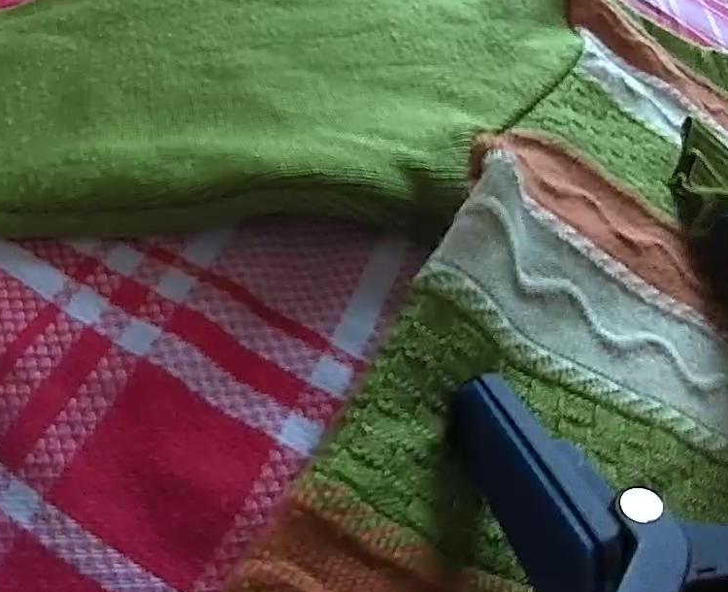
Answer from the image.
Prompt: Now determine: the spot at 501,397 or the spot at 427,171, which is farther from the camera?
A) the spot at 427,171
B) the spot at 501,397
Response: A)

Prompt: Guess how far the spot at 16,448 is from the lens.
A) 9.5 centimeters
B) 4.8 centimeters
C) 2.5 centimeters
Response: A)

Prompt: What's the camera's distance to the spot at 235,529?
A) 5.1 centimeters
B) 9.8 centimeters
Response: B)

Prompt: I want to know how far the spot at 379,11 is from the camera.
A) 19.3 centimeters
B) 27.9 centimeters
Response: A)

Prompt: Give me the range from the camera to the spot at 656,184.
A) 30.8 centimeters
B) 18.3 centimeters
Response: B)

